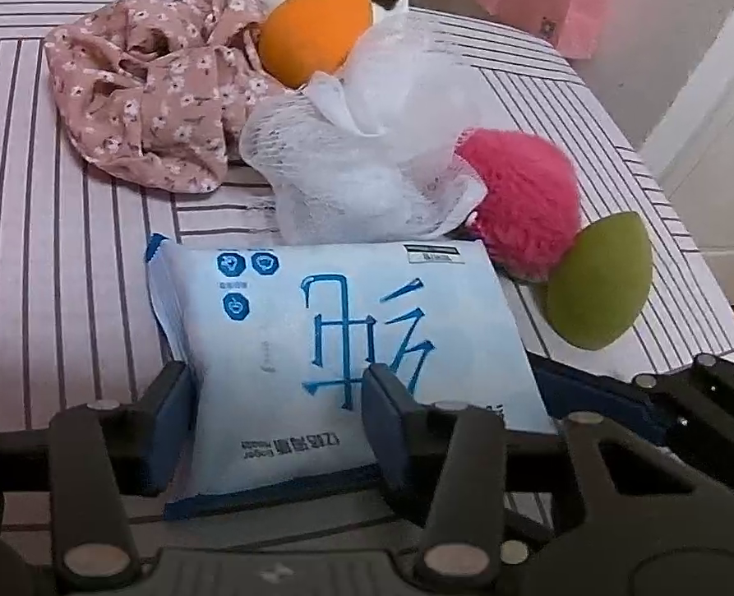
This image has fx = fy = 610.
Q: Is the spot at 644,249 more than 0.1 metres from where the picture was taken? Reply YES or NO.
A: YES
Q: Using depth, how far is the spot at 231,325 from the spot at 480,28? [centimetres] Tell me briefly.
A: Taking depth into account, the spot at 231,325 and the spot at 480,28 are 29.9 centimetres apart.
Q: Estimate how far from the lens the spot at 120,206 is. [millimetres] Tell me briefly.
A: The spot at 120,206 sits 195 millimetres from the camera.
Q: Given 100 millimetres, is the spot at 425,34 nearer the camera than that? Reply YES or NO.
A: NO
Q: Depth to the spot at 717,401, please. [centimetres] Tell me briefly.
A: From the lens, the spot at 717,401 is about 17.3 centimetres away.
